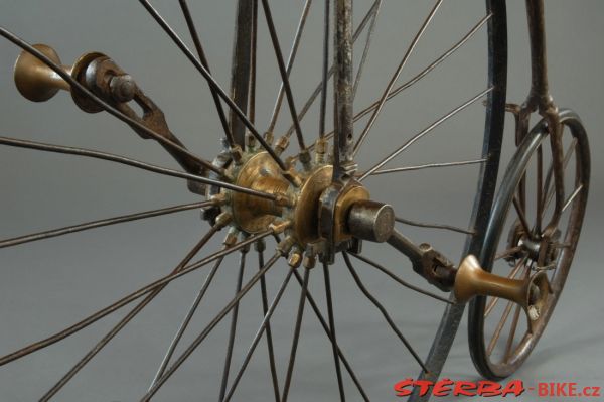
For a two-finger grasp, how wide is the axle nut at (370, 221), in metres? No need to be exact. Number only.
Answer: 0.04
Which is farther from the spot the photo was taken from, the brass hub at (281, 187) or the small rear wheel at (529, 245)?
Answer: small rear wheel
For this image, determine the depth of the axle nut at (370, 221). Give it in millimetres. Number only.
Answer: 1200
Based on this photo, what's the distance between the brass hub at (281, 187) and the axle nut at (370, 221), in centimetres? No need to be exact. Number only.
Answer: 11
